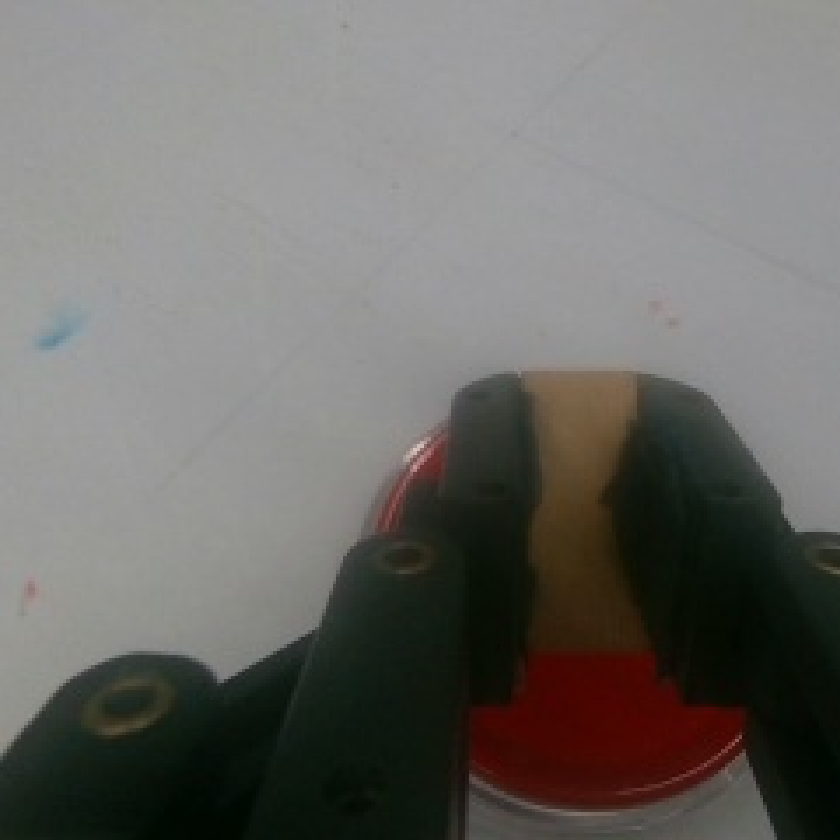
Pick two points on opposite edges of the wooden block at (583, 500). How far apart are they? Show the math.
Real size ≈ 3.4 cm
Opposite edges: (580, 371), (588, 648)
Apparent size = sqrt((588 - 580)^2 + (648 - 371)^2) = 277 px
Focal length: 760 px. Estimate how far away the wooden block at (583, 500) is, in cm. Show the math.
Depth = focal length * real size / apparent size = 760 * 3.4 / 277 = 9.3 cm
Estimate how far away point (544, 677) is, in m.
0.123
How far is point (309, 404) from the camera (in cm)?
16.4
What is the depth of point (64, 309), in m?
0.172
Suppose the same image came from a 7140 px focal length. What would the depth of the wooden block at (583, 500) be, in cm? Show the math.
Depth = focal length * real size / apparent size = 7140 * 3.4 / 277 = 87.6 cm
